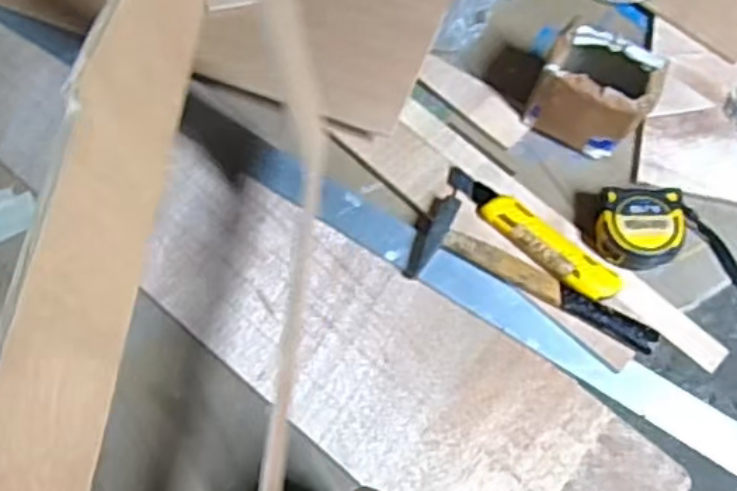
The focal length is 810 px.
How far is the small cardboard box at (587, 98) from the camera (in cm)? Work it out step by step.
Opposite edges: (621, 37), (568, 147)
Actual size across the view ≈ 10.5 cm
Apparent size = sqrt((621 - 568)^2 + (147 - 37)^2) = 122 px
Depth = focal length * actual size / apparent size = 810 * 10.5 / 122 = 69.7 cm
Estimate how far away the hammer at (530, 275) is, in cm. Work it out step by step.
Opposite edges: (409, 252), (657, 333)
Actual size across the view ≈ 22.1 cm
Apparent size = sqrt((657 - 409)^2 + (333 - 252)^2) = 261 px
Depth = focal length * actual size / apparent size = 810 * 22.1 / 261 = 68.6 cm
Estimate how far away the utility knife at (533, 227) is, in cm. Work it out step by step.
Opposite edges: (448, 173), (615, 296)
Actual size across the view ≈ 17.8 cm
Apparent size = sqrt((615 - 448)^2 + (296 - 173)^2) = 207 px
Depth = focal length * actual size / apparent size = 810 * 17.8 / 207 = 69.7 cm
